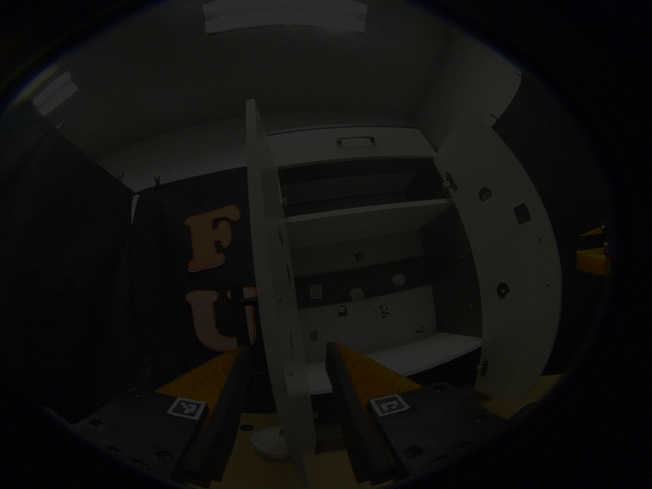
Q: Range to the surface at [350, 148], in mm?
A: 350
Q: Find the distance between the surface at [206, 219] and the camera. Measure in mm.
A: 593
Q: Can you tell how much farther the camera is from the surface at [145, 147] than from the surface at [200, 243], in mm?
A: 245
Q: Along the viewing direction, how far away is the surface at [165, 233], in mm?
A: 565
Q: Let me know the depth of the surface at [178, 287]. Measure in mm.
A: 554
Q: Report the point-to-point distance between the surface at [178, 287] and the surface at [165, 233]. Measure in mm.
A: 211
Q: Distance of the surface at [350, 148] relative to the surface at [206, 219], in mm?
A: 490
